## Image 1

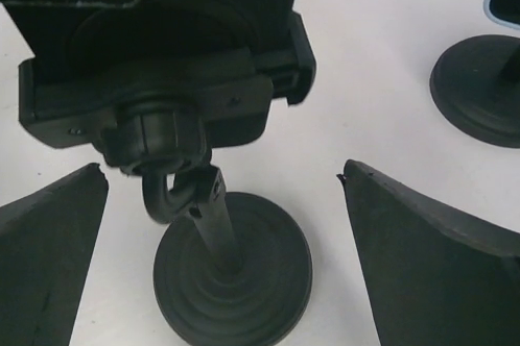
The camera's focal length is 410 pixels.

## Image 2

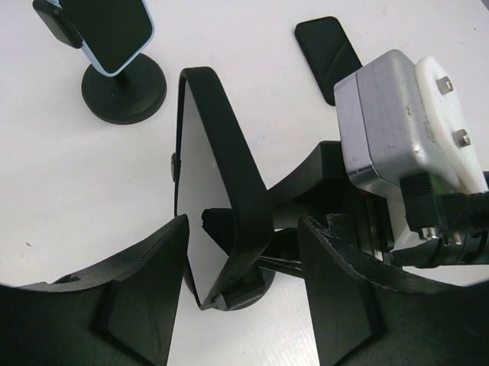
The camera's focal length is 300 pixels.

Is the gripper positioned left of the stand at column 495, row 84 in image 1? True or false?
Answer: true
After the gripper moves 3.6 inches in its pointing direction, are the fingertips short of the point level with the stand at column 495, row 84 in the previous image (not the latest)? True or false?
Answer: true
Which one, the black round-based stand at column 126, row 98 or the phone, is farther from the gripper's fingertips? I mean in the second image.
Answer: phone
